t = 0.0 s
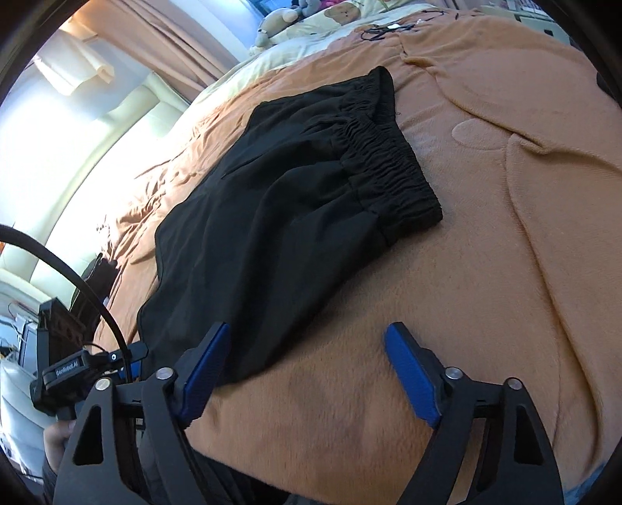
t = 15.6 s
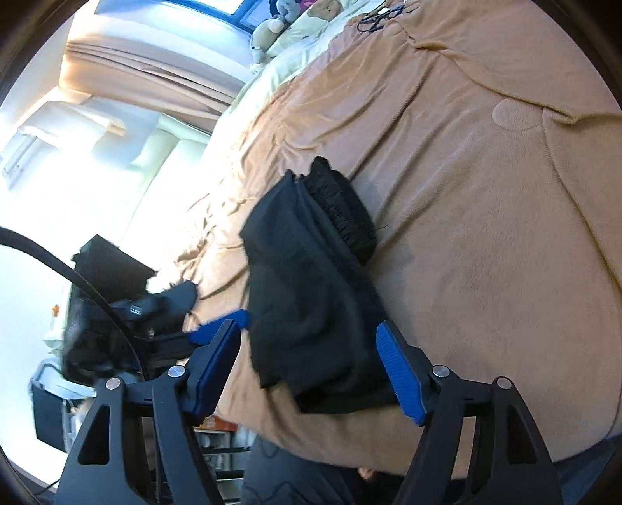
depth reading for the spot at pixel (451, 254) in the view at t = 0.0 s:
0.123m
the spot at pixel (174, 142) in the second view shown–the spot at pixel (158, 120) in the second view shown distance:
0.319m
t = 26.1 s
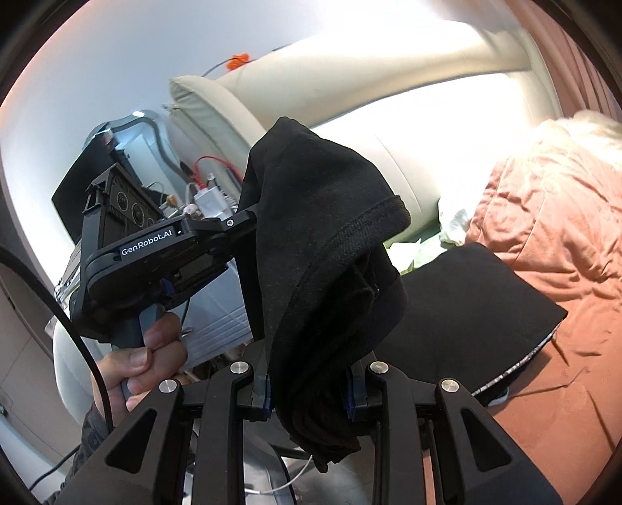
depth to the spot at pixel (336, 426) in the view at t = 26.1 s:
0.090m
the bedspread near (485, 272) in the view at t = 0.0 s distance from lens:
0.107m
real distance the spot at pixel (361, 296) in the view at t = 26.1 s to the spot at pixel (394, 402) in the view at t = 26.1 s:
0.035m
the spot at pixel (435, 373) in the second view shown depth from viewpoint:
0.076m
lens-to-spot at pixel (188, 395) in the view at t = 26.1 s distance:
0.068m
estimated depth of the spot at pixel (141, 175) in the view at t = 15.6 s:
1.185m
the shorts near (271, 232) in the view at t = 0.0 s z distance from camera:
0.169m
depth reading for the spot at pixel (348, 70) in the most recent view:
0.560m
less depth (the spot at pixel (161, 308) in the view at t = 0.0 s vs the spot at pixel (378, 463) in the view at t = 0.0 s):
The spot at pixel (378, 463) in the view at t = 0.0 s
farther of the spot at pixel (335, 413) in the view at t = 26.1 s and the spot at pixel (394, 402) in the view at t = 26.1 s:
The spot at pixel (335, 413) in the view at t = 26.1 s
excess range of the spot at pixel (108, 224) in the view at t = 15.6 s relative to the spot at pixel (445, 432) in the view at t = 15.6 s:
0.947m
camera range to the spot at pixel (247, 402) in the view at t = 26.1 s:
0.070m
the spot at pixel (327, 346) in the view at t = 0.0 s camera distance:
0.140m
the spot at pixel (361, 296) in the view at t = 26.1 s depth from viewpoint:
0.073m
